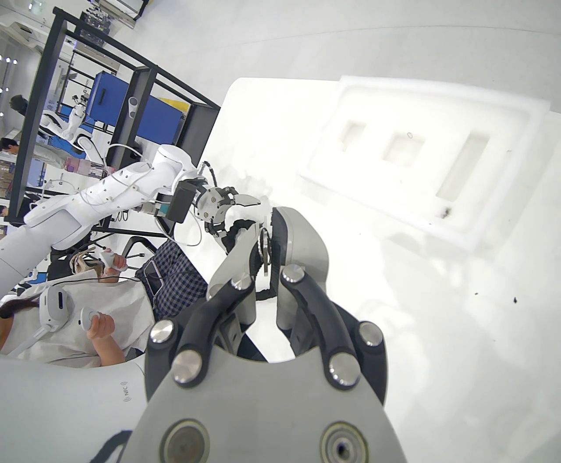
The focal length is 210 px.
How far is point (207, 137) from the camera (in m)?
1.101
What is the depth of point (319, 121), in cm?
44.6
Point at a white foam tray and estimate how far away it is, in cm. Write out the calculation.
Location: (420, 153)
Edge pixels: (392, 217), (449, 86)
Apparent size = √((449 - 392)² + (217 - 86)²) = 143 px
Real size ≈ 20.3 cm
Distance = focal length × real size / apparent size = 210 × 20.3 / 143 = 29.8 cm
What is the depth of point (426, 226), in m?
0.274
